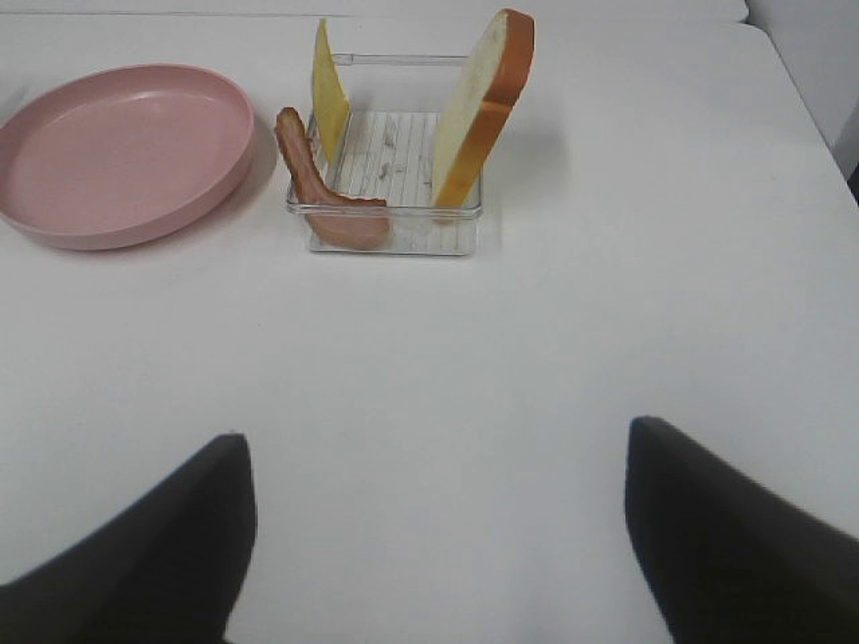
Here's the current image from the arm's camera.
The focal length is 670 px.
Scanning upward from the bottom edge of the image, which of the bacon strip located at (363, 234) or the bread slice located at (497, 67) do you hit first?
the bacon strip
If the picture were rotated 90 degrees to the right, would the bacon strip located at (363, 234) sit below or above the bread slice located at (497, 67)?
above
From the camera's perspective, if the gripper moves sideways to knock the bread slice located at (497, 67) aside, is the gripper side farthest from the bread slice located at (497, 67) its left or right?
left
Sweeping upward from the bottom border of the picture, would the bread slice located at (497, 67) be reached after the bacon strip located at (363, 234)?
yes
